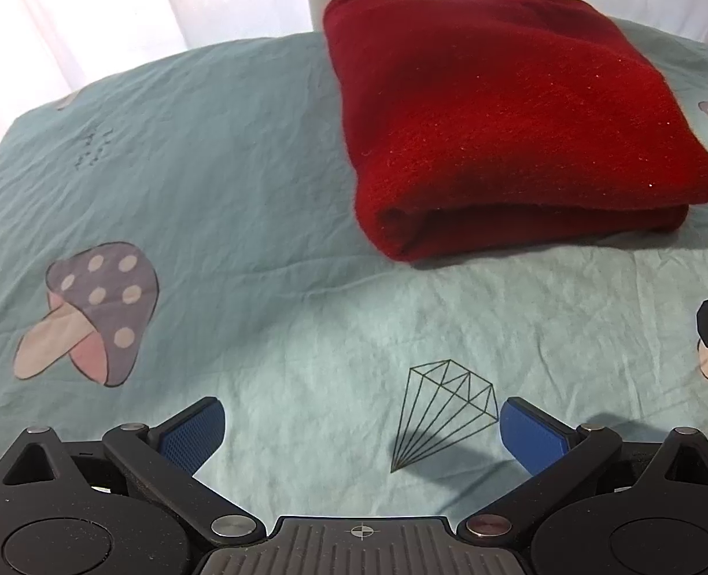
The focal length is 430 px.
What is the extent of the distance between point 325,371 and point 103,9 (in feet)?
1.803

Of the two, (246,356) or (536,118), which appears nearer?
(536,118)

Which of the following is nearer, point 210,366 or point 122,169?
point 210,366

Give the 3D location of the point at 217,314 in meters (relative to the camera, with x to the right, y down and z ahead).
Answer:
(-0.082, 0.016, 0.251)

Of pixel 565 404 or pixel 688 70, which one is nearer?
pixel 565 404

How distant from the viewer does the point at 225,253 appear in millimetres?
276

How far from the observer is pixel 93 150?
0.382 metres

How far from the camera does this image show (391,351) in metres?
0.225

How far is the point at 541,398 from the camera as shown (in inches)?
7.81

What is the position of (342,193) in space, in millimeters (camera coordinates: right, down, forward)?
(-8, -64, 288)

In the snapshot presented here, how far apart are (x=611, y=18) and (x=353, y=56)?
0.392 metres

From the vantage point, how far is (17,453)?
0.069 meters

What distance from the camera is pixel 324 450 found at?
0.201 metres

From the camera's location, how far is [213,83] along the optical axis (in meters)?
0.401

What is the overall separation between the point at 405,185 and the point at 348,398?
109 millimetres

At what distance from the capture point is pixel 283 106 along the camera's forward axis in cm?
35.7

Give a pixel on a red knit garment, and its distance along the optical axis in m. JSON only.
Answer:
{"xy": [504, 122], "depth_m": 0.190}

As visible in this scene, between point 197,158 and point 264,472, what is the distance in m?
0.258

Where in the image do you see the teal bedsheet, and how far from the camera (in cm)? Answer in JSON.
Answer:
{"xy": [244, 203], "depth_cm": 29.7}
